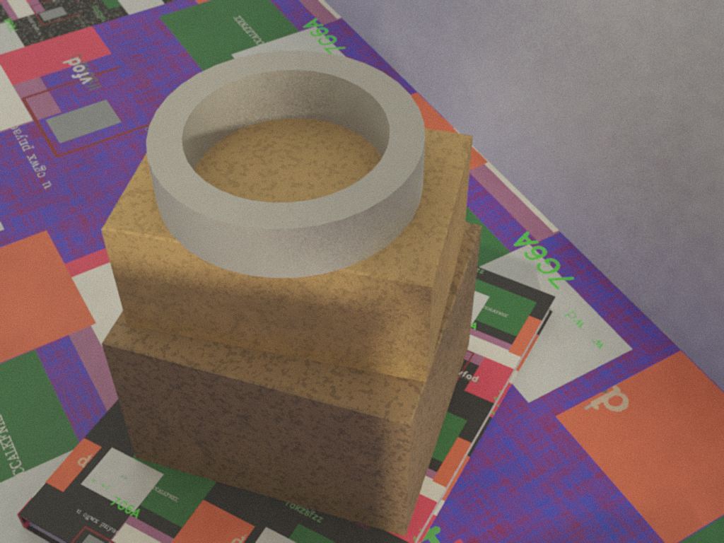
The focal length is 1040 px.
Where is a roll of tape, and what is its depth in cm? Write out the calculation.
Pixel: (296, 225)
Endpoints: (148, 164), (423, 164)
Size in the image = 423 - 148 = 275 px
Actual size ≈ 9.8 cm
Depth = focal length · actual size / size in the image = 1040 · 9.8 / 275 = 37.1 cm
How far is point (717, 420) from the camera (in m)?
0.51
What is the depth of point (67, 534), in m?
0.45
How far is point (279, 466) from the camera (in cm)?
44.0
